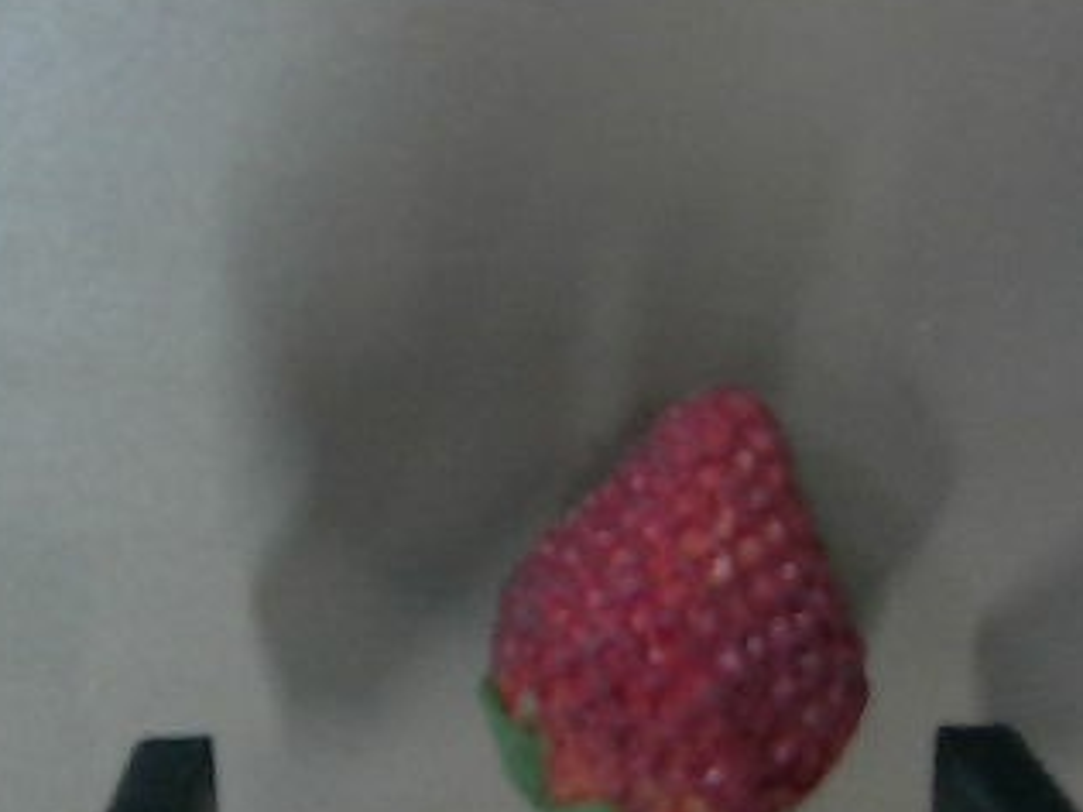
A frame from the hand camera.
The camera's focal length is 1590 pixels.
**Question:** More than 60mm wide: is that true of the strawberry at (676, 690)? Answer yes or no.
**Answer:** no

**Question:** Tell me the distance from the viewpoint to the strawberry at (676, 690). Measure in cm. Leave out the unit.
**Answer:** 12.6

